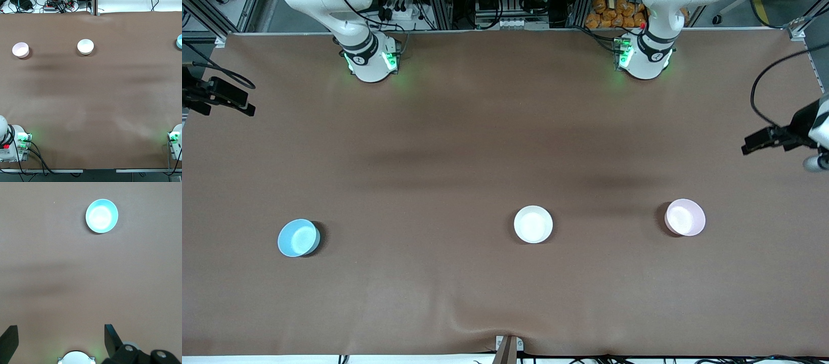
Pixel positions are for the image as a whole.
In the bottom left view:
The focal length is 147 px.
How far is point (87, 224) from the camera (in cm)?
55.7
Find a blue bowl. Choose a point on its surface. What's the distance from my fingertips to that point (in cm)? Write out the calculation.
Where the fingertips would meet: at (61, 326), depth ≈ 16.4 cm
Blue bowl: at (101, 216), depth ≈ 57.6 cm
Ahead = object depth - fingertip depth = 57.6 - 16.4 = 41.2 cm
Right of the fingertips ≈ 13.2 cm
Down from the fingertips ≈ -28.7 cm
Distance = sqrt(ahead^2 + right^2 + down^2) = sqrt(41.2^2 + 13.2^2 + (-28.7)^2) = 51.9 cm
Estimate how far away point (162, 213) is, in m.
0.563
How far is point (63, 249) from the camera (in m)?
0.612
